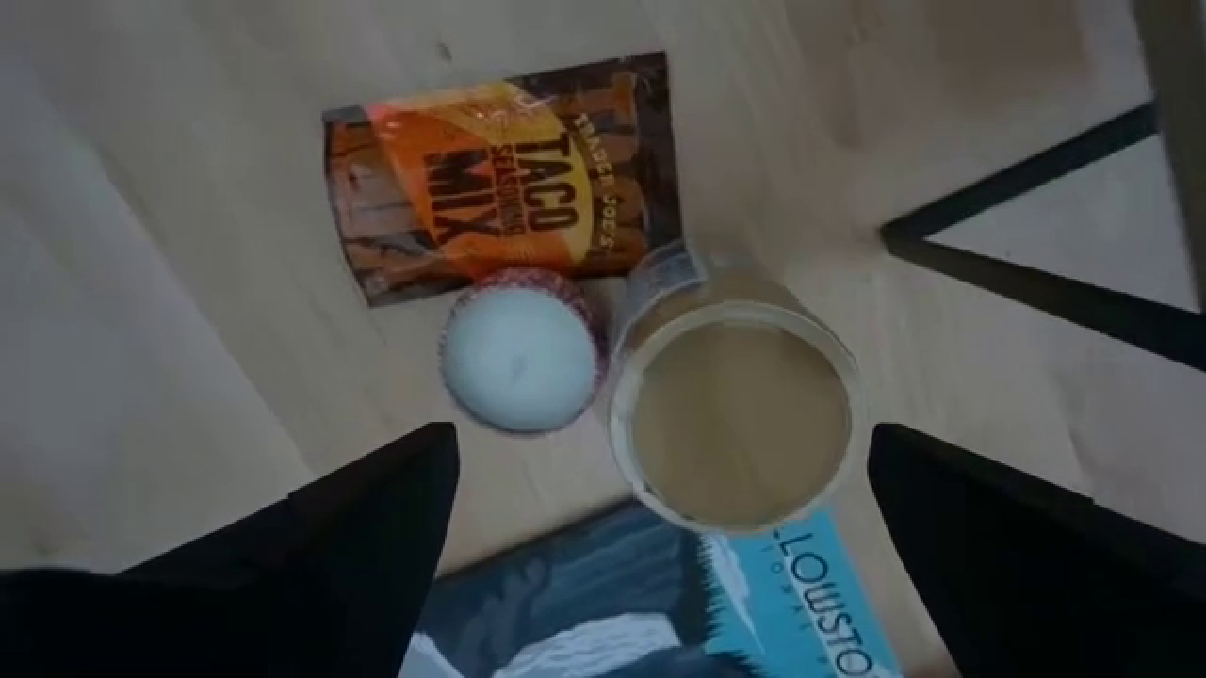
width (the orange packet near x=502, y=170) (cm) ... 6.6
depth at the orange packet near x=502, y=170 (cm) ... 22.1
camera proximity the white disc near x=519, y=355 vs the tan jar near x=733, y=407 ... tan jar
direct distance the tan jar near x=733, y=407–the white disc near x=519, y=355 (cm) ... 10.1
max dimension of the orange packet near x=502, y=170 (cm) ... 12.5
